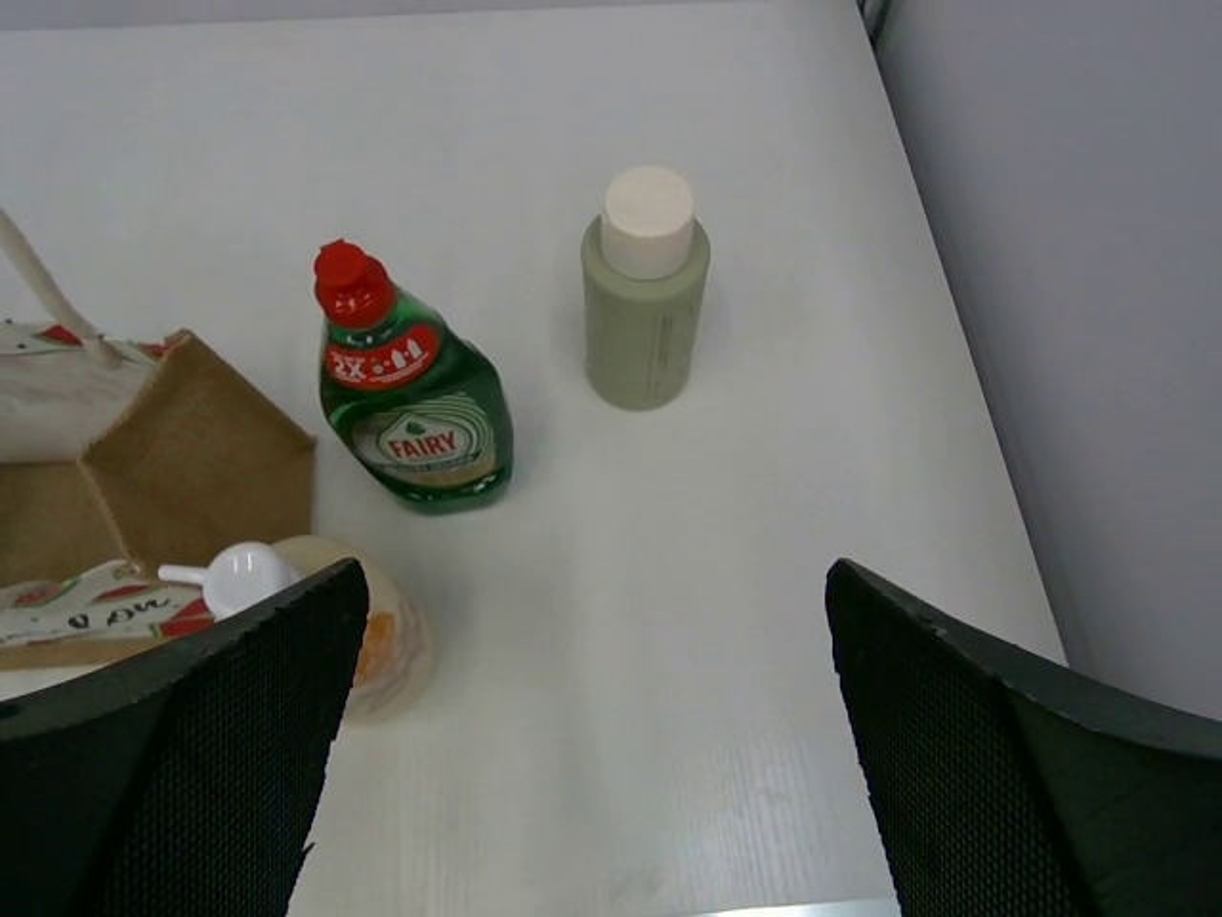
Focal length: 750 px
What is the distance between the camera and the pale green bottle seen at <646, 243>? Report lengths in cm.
About 36.3 cm from the camera.
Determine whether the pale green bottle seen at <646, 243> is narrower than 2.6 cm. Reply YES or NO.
NO.
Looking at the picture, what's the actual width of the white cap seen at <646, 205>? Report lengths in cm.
roughly 4.5 cm
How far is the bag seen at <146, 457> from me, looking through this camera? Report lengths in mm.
About 340 mm.
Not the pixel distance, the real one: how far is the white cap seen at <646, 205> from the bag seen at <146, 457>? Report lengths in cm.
Looks like 26.3 cm.
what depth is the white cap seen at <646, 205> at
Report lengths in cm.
It's roughly 36.6 cm from the lens.
